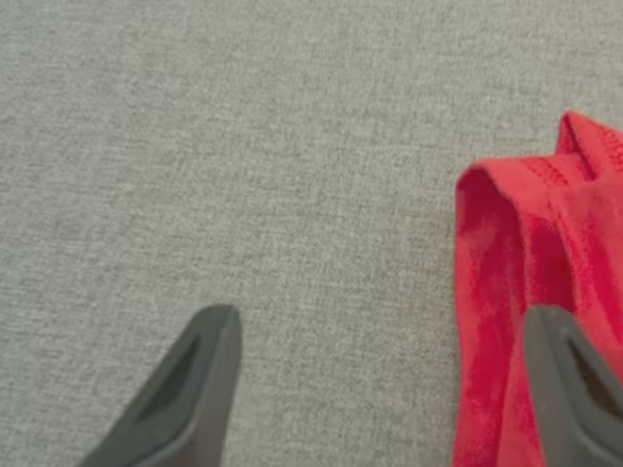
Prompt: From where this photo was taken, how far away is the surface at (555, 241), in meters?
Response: Close to 0.131 m.

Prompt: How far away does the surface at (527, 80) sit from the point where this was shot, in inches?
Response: It's 8.3 in away.

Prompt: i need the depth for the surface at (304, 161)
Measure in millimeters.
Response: About 193 mm.

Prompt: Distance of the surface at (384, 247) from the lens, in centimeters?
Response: Close to 17.1 cm.

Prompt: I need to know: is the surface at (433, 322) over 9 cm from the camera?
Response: yes

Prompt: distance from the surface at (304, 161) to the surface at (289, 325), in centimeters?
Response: approx 5.3 cm

